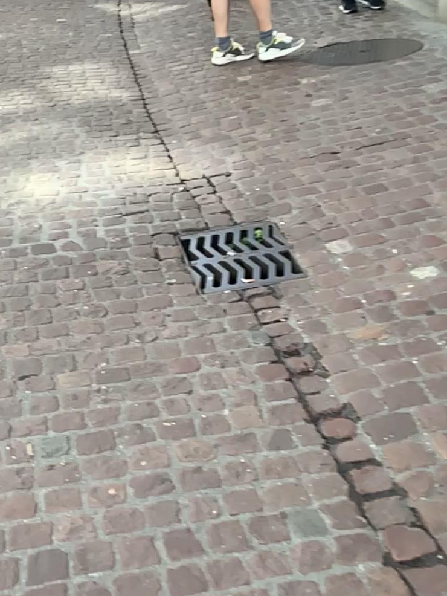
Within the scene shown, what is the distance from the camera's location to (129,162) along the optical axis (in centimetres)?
438

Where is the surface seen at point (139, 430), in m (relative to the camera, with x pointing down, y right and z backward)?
(0.34, -0.22, -2.49)

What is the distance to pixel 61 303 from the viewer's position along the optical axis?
315cm

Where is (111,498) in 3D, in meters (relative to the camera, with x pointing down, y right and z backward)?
(0.47, -0.26, -2.25)

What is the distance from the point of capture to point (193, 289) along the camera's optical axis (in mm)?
3236

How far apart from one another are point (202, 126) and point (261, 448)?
266 cm

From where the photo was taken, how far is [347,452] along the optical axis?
7.83 ft

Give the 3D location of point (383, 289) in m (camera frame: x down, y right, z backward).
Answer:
(-0.03, 0.51, -3.11)

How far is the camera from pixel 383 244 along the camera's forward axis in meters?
3.41

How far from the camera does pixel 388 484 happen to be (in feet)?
7.44

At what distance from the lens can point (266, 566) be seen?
2.04 m

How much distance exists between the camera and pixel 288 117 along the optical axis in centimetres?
475

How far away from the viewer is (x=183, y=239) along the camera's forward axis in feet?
11.8
